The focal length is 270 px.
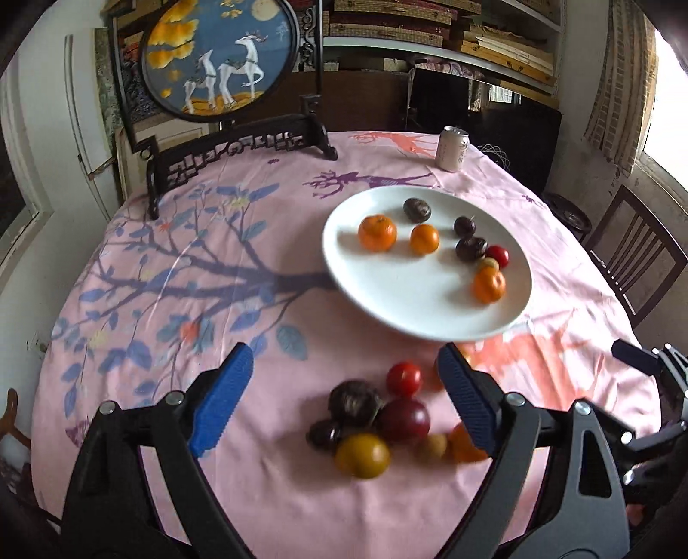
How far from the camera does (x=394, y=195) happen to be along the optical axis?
1.205 ft

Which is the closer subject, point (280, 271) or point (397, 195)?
point (280, 271)

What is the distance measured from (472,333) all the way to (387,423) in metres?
0.121

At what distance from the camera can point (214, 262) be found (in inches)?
11.96

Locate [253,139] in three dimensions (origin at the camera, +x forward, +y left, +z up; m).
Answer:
(0.468, 0.183, 0.272)

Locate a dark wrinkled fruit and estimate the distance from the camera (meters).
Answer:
(353,402), 0.182 meters

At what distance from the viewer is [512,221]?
1.262ft

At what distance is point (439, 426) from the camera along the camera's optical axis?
18.3 centimetres

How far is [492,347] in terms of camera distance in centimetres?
23.3

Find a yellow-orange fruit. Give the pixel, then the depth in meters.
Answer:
(362, 456), 0.145 meters

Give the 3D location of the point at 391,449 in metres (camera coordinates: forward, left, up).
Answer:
(0.170, -0.037, -0.138)

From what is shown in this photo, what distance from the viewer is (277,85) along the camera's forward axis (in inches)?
16.40

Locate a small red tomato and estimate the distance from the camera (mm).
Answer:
(403, 379), 187 mm

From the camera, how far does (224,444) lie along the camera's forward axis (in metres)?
0.165

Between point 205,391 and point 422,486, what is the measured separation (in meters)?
0.180

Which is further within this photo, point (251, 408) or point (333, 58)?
point (333, 58)

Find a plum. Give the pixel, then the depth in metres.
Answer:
(404,421), 0.160 metres

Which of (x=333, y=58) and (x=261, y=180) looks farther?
(x=333, y=58)

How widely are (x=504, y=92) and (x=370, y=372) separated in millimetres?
1458

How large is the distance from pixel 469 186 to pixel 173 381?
0.531 metres

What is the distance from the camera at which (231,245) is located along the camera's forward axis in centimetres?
32.5
